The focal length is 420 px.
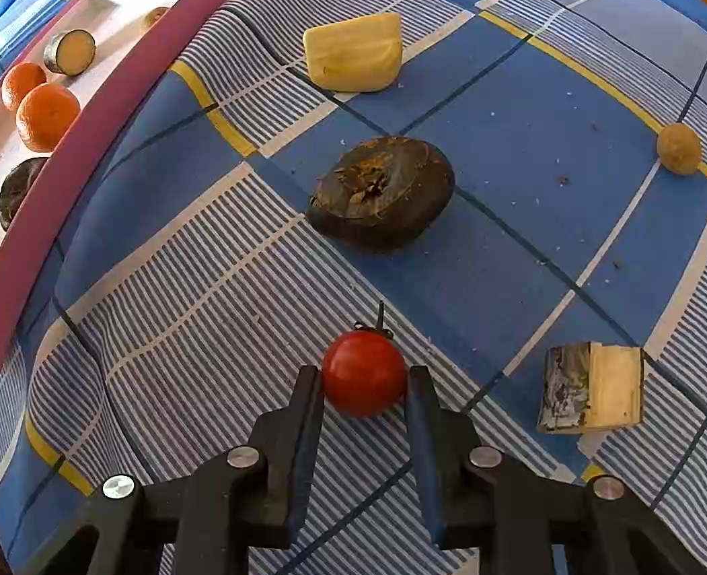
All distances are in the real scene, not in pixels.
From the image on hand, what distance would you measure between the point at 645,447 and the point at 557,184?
11.0 cm

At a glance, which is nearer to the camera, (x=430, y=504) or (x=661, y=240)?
(x=430, y=504)

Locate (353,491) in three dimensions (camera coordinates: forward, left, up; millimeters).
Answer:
(122, 0, -66)

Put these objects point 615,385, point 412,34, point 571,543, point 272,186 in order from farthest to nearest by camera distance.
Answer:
point 412,34 → point 272,186 → point 615,385 → point 571,543

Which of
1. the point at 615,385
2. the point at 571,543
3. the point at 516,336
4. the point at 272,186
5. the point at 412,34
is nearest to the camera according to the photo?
the point at 571,543

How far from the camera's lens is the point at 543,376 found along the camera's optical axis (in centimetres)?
12.7

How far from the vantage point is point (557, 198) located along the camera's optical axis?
0.15 meters

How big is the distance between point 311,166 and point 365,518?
0.14 meters

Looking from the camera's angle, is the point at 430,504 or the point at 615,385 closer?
the point at 430,504

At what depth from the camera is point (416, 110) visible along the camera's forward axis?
0.569 feet

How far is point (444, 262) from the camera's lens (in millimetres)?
146

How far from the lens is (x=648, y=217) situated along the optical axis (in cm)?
14.1

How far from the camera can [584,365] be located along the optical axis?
100 mm

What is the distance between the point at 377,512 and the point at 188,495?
7.2cm

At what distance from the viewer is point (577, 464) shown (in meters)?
0.11

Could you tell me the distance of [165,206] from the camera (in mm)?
165

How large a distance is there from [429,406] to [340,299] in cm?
5.7

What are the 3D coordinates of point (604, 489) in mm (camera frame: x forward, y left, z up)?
(64, -50, -41)

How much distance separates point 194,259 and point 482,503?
0.14m

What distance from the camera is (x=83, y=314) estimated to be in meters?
0.14

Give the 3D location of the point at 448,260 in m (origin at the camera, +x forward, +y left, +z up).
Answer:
(0.146, -0.034, 0.010)

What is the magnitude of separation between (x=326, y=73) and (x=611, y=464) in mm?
196

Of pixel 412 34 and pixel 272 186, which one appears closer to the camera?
pixel 272 186
